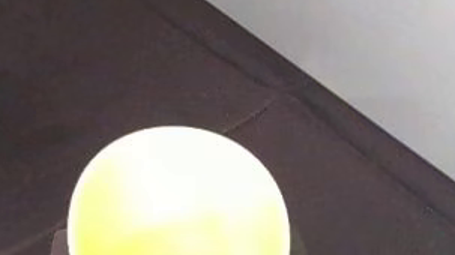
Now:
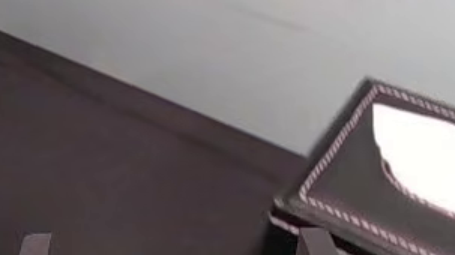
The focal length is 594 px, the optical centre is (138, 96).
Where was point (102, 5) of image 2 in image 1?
[340, 8]
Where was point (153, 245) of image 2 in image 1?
out of view
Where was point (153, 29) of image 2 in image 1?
[394, 49]
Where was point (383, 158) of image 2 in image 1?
out of view
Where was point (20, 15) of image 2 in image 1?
out of view
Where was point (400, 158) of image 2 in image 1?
out of view
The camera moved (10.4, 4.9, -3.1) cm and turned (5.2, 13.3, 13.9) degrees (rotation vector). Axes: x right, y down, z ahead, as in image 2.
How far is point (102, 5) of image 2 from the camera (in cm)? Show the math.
Match in image 1: (340, 8)
Lens distortion: small
With the camera's turn undone = (340, 8) rotated by (-5.2, -13.3, -13.9) degrees = (176, 38)
Disparity in x = 176 - 102 = 74 px
Pixels from centre = 176 - 138 = 38 px
Depth = (focal length * move right - pixels from centre * move ahead) / disparity = (594 * 10.4 - 38 * (-3.1)) / 74 = (6177.6 - (-117.8)) / 74 = 6295.4 / 74 = 85.1 cm
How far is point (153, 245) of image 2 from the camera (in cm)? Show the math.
Match in image 1: out of view, so can't triangulate
Depth by eye: about 36.2 cm
